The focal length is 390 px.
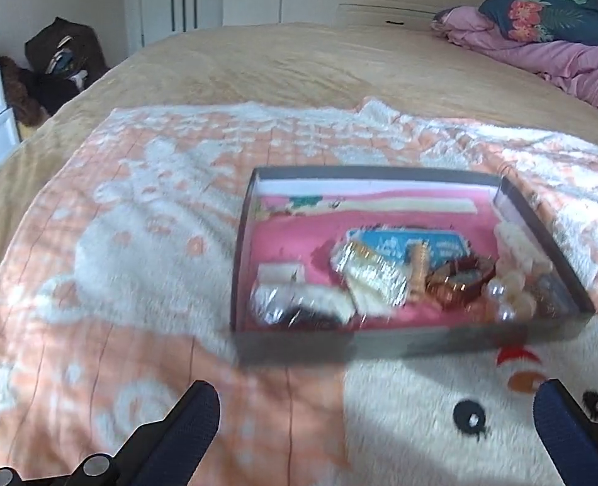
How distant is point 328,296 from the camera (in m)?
0.28

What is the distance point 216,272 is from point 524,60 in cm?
142.4

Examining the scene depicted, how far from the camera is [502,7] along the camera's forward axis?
1.09 metres

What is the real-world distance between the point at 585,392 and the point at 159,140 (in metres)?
0.62

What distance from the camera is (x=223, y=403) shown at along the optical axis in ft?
0.82

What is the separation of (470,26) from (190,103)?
1219 mm

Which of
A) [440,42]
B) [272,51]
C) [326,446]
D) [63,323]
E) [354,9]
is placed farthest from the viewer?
[354,9]

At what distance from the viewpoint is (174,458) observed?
8.1 centimetres

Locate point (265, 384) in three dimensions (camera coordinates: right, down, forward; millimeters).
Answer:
(-26, 99, 261)

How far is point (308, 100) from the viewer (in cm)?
70.4

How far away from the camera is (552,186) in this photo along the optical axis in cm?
47.7

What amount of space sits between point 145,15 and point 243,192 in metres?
3.31

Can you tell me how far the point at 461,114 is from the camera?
0.68 metres

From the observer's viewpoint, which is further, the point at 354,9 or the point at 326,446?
the point at 354,9

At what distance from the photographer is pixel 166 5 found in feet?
8.98

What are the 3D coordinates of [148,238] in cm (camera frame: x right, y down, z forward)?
(-15.8, -0.8, 38.7)

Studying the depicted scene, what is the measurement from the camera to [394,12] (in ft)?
7.60

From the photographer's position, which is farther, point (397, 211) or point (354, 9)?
point (354, 9)

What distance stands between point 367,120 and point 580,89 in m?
0.94

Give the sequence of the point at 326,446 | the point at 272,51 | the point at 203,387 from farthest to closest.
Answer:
the point at 272,51 → the point at 326,446 → the point at 203,387

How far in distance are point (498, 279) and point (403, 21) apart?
2.67 meters

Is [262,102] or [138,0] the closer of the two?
[262,102]

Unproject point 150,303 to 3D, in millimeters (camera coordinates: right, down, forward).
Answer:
(-132, 49, 322)
